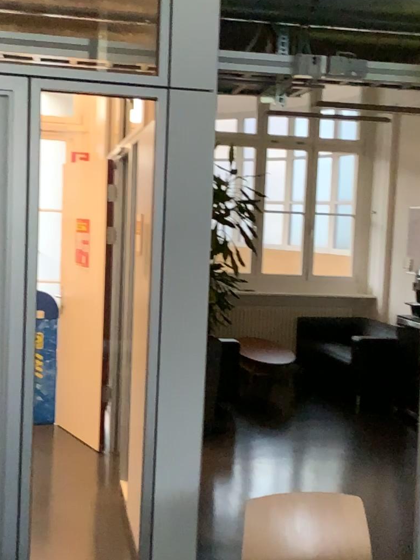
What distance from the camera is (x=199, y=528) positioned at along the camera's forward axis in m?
4.02

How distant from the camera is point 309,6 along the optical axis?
3.57 m

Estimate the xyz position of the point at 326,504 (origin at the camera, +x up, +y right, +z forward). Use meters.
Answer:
(-0.72, 0.37, 2.78)

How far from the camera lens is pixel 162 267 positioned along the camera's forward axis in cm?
314

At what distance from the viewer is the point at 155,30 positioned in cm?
328

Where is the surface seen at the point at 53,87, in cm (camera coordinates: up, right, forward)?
(67, -55, 305)

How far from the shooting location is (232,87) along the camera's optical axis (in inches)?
172

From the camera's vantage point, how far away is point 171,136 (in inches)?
122

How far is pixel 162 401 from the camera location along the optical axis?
316 centimetres

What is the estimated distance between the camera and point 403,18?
3644 millimetres

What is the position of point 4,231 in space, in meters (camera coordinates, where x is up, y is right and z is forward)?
(0.17, -0.71, 3.03)

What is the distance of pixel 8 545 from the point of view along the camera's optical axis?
10.3 feet
